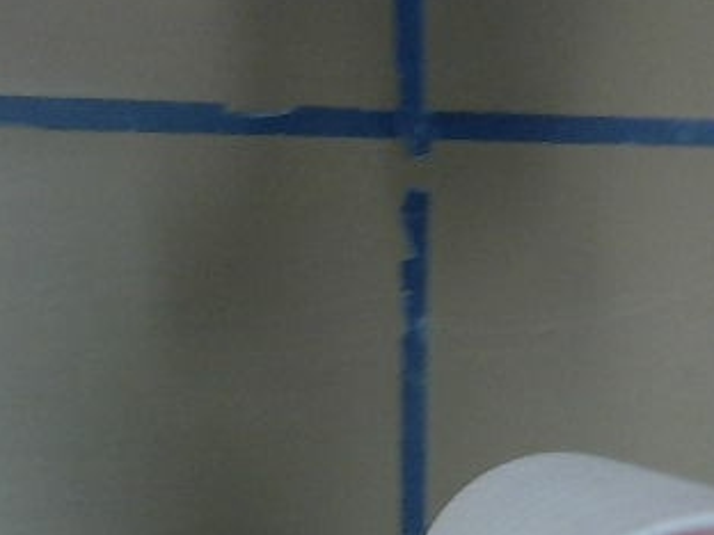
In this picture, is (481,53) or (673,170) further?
(673,170)

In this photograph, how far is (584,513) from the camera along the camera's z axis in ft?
0.539

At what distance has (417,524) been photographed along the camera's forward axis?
1.283 feet

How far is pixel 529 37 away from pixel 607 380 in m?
0.133

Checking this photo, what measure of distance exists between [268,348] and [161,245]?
5.1 centimetres

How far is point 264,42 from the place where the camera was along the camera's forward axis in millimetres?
356

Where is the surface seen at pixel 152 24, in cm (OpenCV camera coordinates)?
(-6.5, -7.7, 34.4)

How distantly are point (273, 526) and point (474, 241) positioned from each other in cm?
12.6

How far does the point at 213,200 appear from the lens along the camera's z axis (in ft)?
1.168

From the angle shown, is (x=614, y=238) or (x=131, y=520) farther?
(x=614, y=238)

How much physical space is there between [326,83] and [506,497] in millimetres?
203

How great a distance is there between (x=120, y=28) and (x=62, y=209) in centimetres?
6.0

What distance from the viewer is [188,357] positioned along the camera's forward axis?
0.359 m

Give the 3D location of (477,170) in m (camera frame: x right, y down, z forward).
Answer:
(0.043, -0.034, 0.384)

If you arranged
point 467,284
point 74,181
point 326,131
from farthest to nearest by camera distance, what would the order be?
point 467,284, point 326,131, point 74,181

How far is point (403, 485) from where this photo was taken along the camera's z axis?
0.389 metres

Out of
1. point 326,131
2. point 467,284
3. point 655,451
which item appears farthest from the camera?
point 655,451

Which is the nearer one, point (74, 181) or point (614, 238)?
point (74, 181)

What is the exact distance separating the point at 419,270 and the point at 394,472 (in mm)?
75

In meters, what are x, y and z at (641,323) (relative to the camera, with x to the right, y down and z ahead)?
(0.110, 0.022, 0.412)

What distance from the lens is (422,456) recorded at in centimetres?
38.9

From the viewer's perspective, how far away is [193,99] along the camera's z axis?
0.350 metres

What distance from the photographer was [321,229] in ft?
1.209
